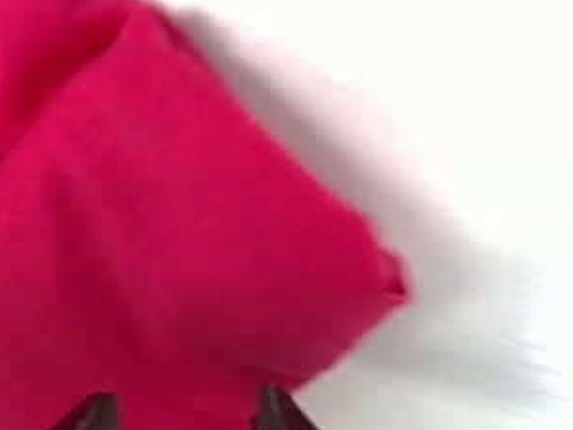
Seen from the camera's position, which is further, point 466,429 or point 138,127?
point 466,429

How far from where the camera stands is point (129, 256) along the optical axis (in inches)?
6.72

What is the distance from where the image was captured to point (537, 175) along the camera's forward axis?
6.89 inches

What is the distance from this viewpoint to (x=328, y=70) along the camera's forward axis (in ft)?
0.587

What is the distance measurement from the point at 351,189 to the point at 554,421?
0.075 metres

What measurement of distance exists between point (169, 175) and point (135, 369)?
4.8 centimetres

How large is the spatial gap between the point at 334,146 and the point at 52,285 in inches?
2.90

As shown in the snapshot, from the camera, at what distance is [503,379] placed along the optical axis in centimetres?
18.6

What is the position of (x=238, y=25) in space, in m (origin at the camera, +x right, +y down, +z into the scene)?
(-0.012, -0.043, 0.181)

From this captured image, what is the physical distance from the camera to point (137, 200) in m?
0.169

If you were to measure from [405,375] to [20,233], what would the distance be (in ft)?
0.330

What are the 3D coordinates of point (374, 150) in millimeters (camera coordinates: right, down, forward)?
(20, -14, 181)

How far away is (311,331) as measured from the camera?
16.9cm

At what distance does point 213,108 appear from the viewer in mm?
167

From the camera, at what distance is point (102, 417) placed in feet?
0.405

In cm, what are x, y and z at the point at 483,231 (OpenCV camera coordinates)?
(4.5, 0.4, 18.0)

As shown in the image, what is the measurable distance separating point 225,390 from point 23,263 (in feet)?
0.186

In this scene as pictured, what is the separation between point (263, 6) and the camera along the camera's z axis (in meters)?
0.179

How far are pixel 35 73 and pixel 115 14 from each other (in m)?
0.024

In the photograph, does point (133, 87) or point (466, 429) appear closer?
point (133, 87)
